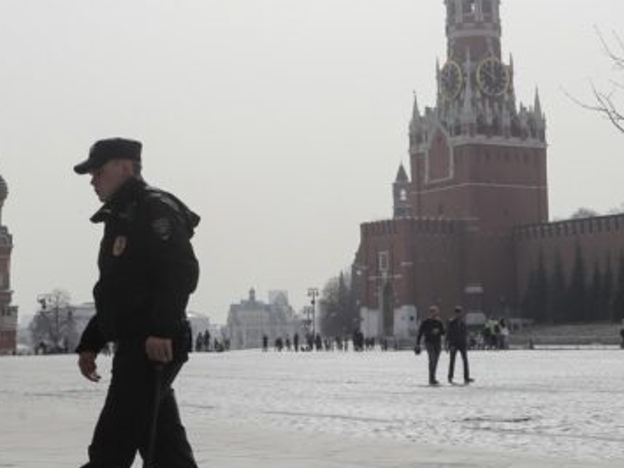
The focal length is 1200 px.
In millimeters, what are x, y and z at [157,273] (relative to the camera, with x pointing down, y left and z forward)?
(147, 581, 4607)

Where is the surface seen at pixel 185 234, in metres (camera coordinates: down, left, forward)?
(0.00, 0.49, 4.71)

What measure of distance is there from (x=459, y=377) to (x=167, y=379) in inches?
798

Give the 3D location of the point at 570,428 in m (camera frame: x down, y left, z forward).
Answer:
(1.88, -2.50, 11.60)

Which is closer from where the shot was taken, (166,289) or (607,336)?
(166,289)

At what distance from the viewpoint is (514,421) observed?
12439mm

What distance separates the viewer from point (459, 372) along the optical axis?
27.3 meters

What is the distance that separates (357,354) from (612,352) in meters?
13.5

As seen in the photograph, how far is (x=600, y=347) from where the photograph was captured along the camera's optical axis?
54.8m

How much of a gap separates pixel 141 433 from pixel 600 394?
1352cm

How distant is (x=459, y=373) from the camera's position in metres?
26.2

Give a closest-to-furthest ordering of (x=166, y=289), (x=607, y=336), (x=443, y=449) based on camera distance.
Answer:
(x=166, y=289), (x=443, y=449), (x=607, y=336)

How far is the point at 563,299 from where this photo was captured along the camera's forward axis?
7293 cm

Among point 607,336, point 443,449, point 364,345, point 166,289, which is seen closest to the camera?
point 166,289

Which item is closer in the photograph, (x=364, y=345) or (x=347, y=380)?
(x=347, y=380)

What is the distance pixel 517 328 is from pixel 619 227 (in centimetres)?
961

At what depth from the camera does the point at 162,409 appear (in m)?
4.73

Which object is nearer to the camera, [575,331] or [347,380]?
[347,380]

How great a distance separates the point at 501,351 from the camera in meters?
51.6

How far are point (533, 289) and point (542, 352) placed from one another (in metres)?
31.4

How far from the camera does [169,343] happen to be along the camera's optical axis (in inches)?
177

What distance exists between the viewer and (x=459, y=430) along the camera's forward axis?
11543 mm

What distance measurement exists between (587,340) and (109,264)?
195 ft
